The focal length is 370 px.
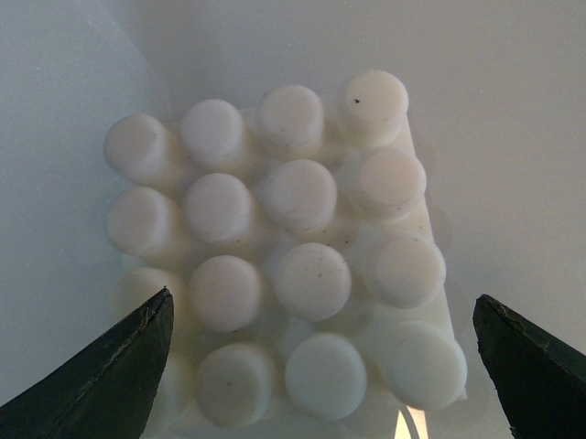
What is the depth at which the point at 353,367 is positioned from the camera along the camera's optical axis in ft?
0.386

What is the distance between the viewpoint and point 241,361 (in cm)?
12.3

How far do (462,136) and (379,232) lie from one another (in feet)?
0.213

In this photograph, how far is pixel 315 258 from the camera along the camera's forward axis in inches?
5.03

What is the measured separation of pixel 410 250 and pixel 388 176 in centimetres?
2.8

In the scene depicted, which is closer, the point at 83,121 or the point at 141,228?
the point at 141,228

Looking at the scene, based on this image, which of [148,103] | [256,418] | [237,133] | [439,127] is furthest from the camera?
[148,103]

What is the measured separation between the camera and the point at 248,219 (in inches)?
5.35

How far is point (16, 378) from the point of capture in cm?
15.6

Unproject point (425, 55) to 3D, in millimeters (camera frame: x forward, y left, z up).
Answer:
(174, -63, 81)

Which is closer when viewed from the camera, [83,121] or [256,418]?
[256,418]

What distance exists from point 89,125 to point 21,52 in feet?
0.223

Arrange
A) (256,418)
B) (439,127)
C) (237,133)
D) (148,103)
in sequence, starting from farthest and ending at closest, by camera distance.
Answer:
(148,103), (439,127), (237,133), (256,418)

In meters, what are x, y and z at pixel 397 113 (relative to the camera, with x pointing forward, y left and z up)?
(0.134, -0.038, 0.040)

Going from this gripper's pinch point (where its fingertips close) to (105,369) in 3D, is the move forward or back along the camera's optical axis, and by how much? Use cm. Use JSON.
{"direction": "back", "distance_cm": 3.2}

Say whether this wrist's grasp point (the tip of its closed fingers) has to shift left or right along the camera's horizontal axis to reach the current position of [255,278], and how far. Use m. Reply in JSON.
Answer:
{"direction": "left", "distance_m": 0.021}

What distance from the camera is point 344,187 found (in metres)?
0.141

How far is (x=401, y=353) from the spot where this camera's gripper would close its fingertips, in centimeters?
3.5

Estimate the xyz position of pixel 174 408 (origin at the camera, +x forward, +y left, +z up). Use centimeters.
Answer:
(12.3, 4.0, -6.3)

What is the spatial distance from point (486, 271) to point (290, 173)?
0.289ft

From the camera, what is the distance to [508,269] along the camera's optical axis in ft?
0.477

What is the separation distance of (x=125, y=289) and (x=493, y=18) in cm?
20.6

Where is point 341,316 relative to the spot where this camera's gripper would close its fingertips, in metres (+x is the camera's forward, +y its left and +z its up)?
(0.030, -0.010, -0.011)

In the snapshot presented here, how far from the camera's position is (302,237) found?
5.48 inches

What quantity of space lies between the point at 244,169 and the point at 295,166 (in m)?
0.023

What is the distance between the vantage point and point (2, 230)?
0.573 ft

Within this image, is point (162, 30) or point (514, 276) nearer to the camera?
point (514, 276)
